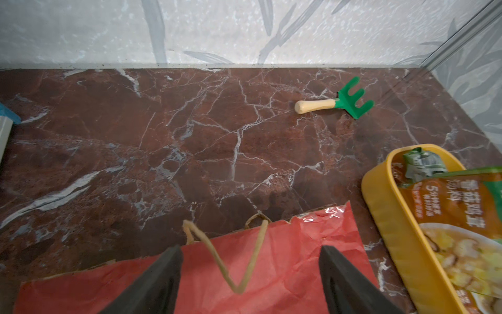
how to center the jaws on the yellow tub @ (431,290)? left or right, up or down, how much
Report lengths in centimeters.
Right: 21.1 cm, then down: 13.5 cm
how far left right up down to get on the green toy rake
Report lengths in centimeters.
Right: 20.5 cm, then up: 1.7 cm
gripper pushed 10 cm where it points... still short of the yellow tub?
No
How deep is the green toy rake relative to the fingertips, in the gripper's pointing direction (centimeters)?
~32.1 cm
